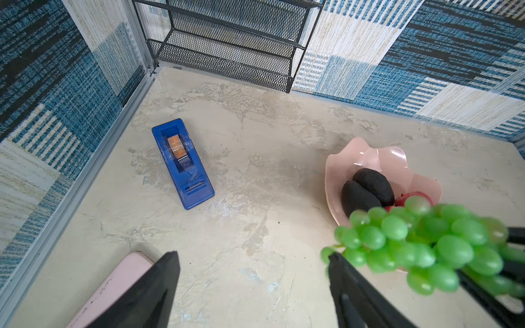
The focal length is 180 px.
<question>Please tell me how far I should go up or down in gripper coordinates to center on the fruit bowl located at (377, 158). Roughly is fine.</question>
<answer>Down 10 cm.</answer>
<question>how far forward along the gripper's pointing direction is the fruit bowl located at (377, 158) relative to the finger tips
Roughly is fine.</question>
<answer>31 cm.</answer>
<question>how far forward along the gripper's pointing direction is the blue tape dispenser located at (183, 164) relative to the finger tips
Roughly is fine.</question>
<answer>24 cm.</answer>
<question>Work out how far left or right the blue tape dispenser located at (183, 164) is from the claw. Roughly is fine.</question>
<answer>Left 12 cm.</answer>
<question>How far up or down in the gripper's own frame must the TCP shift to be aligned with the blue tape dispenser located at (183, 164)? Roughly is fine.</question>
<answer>Down 7 cm.</answer>
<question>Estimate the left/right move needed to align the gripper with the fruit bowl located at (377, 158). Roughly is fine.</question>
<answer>Right 29 cm.</answer>
